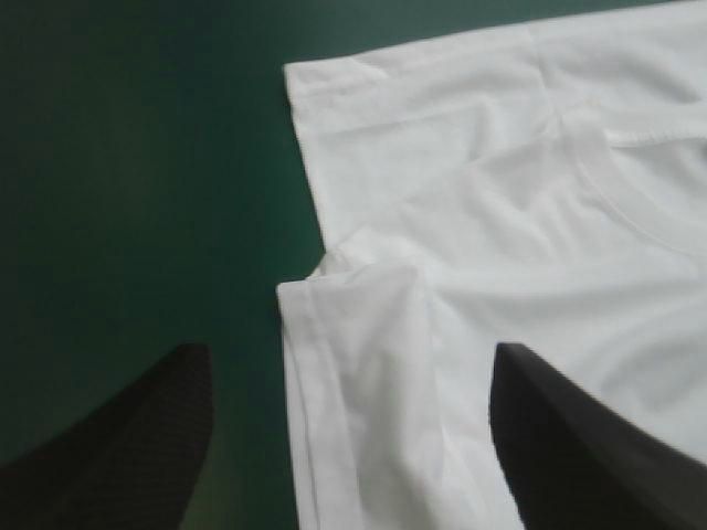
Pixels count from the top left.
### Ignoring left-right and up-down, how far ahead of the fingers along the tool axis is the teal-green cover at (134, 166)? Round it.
25 cm from the fingertips.

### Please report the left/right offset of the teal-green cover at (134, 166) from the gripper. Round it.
14 cm to the left, more or less.

